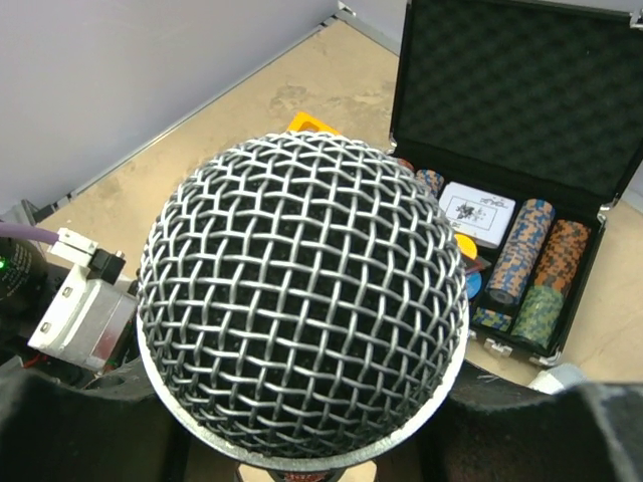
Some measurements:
Pixel (227, 136) or pixel (383, 290), farther from camera?
=> pixel (227, 136)
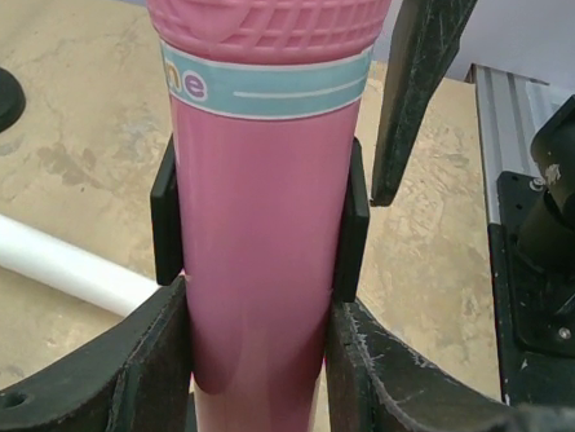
Pixel (156, 110) or pixel (262, 237), farther from camera?
=> pixel (156, 110)
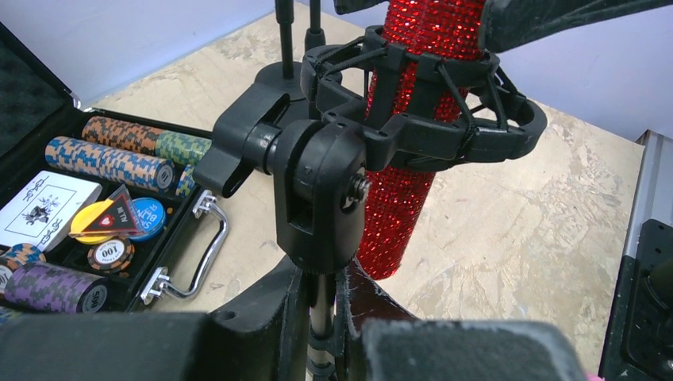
Pixel (167, 145) or pixel (272, 149), farther from camera?
=> pixel (167, 145)
